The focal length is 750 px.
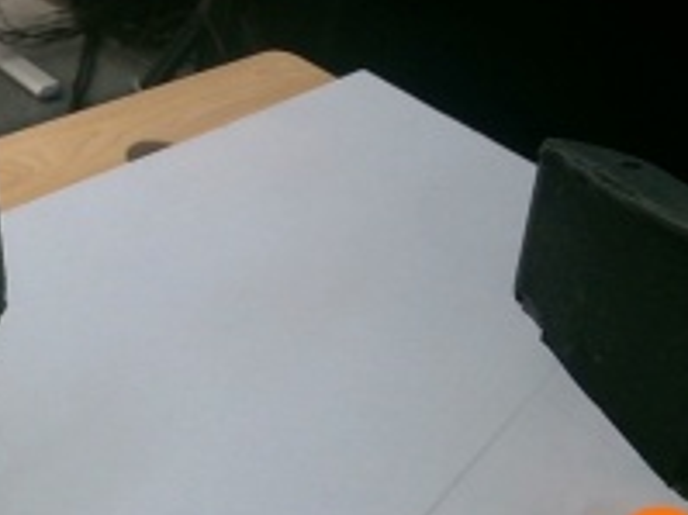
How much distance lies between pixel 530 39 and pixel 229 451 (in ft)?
3.891

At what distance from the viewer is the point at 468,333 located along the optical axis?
0.483m

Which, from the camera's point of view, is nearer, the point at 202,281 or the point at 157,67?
the point at 202,281

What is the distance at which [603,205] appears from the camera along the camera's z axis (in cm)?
9.9

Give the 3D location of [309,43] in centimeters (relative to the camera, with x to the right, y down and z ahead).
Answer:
(-8.3, -48.7, 171.1)

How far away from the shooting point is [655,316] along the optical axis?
0.092m

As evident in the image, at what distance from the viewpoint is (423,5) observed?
149.8 cm

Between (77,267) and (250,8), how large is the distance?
1426 mm

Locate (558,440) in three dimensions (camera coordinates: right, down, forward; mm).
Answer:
(114, 100, 434)

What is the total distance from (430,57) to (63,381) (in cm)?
128.7

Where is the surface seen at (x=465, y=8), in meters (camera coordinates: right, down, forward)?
(0.217, -0.462, 1.442)

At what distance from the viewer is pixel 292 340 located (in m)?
0.432

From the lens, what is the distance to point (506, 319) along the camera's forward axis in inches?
19.84

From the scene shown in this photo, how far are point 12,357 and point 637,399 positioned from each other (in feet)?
1.109

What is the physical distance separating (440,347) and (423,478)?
0.100 metres

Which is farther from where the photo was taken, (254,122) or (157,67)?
(157,67)

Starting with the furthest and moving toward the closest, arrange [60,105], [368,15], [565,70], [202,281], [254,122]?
[60,105] → [368,15] → [565,70] → [254,122] → [202,281]

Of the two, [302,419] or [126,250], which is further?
[126,250]

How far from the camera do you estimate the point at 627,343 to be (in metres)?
0.096

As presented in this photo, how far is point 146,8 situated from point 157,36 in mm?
150

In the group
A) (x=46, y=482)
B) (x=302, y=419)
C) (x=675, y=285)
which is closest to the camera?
(x=675, y=285)

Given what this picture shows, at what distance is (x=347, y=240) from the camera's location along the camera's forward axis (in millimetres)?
521

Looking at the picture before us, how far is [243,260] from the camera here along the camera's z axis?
0.475 meters
